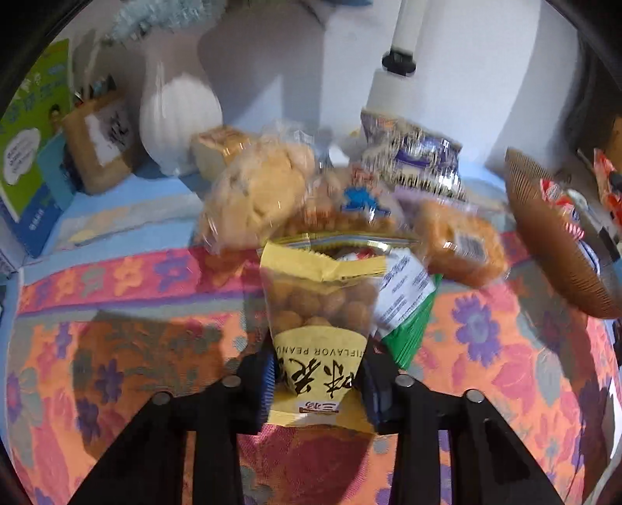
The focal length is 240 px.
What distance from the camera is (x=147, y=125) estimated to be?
152mm

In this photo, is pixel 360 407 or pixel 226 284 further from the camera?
pixel 226 284

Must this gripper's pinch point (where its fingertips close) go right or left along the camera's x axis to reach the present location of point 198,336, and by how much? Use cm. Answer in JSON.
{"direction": "left", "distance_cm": 6.1}

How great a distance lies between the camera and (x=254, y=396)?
6.9 cm

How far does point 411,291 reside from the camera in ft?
0.41

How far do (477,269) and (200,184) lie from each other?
0.25 m

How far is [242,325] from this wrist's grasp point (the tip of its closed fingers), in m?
0.04

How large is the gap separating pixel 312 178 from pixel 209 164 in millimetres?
103

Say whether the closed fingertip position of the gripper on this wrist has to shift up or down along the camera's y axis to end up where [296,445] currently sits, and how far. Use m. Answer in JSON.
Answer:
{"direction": "down", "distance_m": 0.045}

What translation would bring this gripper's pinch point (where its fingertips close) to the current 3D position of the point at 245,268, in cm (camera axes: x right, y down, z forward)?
(-4.1, -3.7, 1.2)

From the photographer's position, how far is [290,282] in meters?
0.07

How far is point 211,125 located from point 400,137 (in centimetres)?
17.9

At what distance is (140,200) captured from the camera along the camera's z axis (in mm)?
189

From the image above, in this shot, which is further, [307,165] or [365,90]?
[365,90]

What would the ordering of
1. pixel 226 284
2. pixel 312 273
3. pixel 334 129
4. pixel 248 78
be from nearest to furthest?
pixel 312 273, pixel 226 284, pixel 248 78, pixel 334 129

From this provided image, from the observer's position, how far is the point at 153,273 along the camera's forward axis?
13.1 cm

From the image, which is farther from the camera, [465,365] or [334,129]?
[334,129]

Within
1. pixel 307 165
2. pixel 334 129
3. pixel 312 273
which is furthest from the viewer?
pixel 334 129

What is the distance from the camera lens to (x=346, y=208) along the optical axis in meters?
0.12

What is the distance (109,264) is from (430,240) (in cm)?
22.1

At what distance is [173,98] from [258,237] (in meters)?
0.17

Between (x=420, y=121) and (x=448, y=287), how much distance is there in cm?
26.0

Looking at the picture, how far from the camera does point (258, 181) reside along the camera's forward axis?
0.327 ft

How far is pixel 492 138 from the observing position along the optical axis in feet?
0.88

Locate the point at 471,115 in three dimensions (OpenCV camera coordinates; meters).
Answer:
(0.242, -0.239, 0.242)

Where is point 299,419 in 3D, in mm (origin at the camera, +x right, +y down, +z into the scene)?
(-6, 64, 90)

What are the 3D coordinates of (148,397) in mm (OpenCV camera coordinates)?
(-85, 66, 90)
